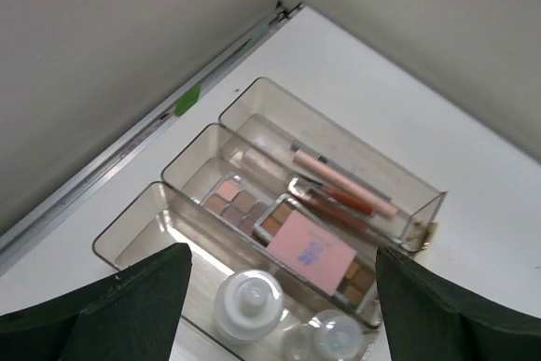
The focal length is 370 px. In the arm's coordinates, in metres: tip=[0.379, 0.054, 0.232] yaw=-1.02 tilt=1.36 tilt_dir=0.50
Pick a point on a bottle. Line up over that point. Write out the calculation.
Bottle: at (249, 298)
Going straight down, the gripper lands at: (257, 288)
Offset right in the picture ≈ -0.004 m
Offset up in the picture ≈ -0.005 m
Picture right, in the arm's axes = (cos(yaw), sin(yaw)) = (cos(-1.02), sin(-1.02)) = (0.523, -0.852)
Picture up, in the arm's axes = (-sin(yaw), cos(yaw)) = (0.852, 0.523)
Move = offset right · picture right + offset up · picture up = -0.004 · (0.523, -0.852) + (-0.005) · (0.852, 0.523) = (-0.006, 0.001) m
Target = tip + move = (0.379, 0.054) + (-0.006, 0.001) = (0.373, 0.055) m
Length of the move = √((-0.006)² + 0.001²) = 0.006 m
Already lined up (within 0.02 m)? 0.006 < 0.02, so yes
